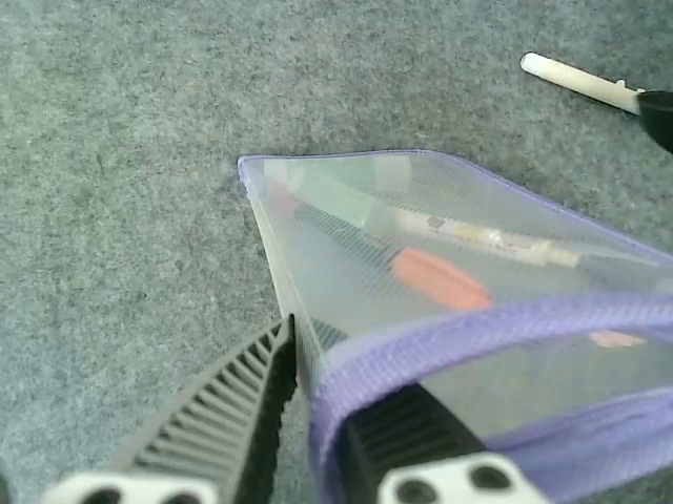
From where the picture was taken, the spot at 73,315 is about 10 inches away.
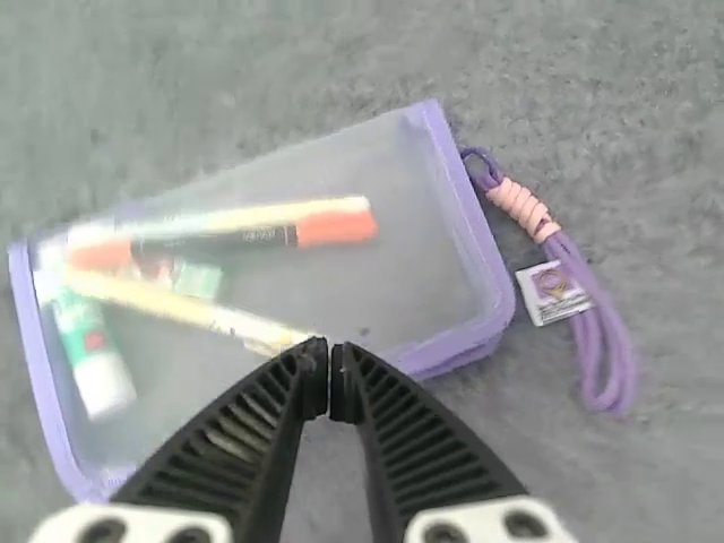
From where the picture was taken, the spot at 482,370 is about 10 inches away.
